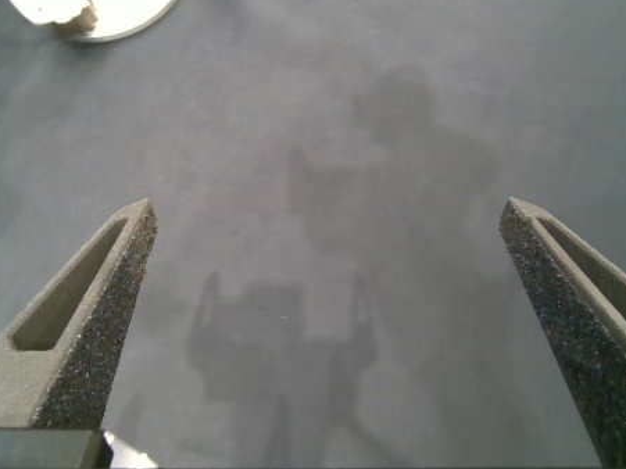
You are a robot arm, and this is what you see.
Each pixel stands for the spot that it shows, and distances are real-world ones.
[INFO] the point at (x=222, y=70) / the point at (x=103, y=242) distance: 26.5 centimeters
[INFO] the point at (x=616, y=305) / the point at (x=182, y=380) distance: 28.2 centimeters
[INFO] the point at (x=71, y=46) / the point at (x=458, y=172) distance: 30.6 centimeters
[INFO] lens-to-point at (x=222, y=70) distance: 33.5 centimeters
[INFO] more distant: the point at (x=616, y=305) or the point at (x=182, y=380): the point at (x=182, y=380)
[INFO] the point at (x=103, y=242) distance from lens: 10.2 centimeters
